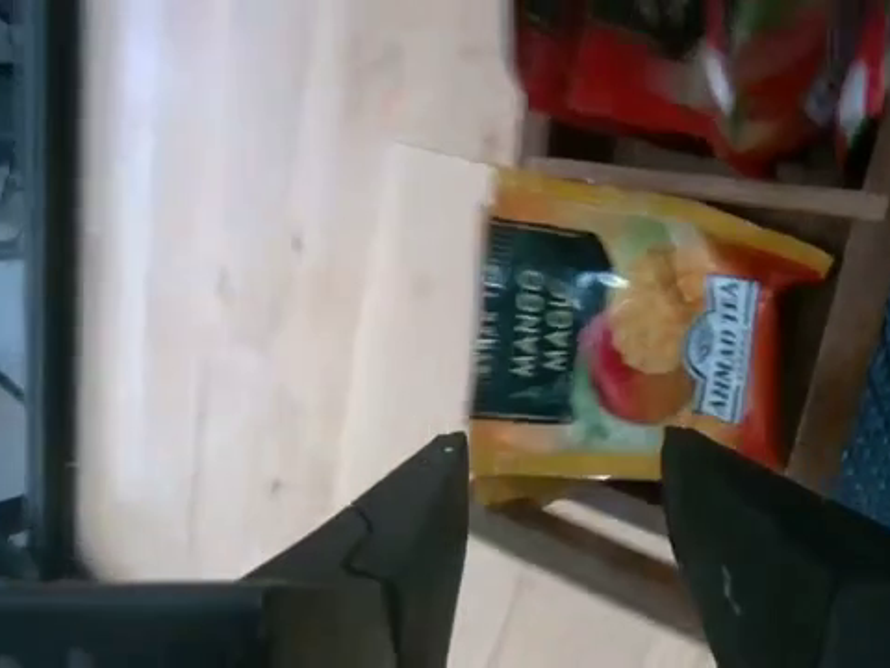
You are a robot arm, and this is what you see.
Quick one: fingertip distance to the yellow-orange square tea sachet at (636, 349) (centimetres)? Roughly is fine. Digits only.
3
